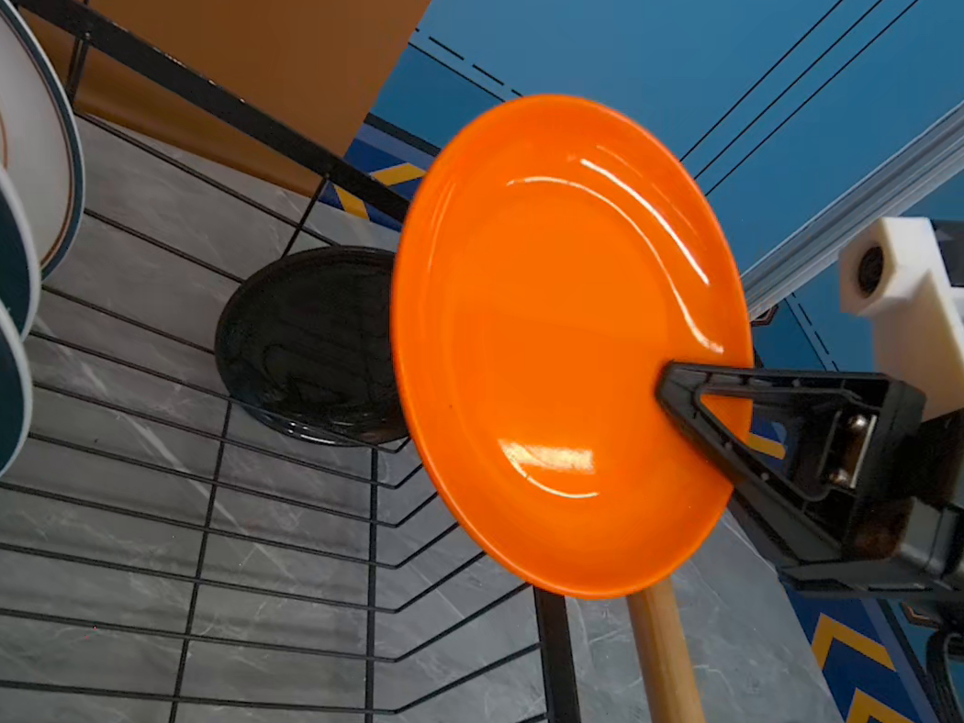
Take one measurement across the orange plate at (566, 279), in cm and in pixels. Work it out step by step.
Actual span: about 14.7 cm
Edges: (529, 581), (607, 109)
Span in pixels = sqrt((607 - 529)^2 + (581 - 109)^2) = 478 px
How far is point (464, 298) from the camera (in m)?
0.204
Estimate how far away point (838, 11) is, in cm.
55.6
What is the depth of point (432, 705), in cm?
37.8
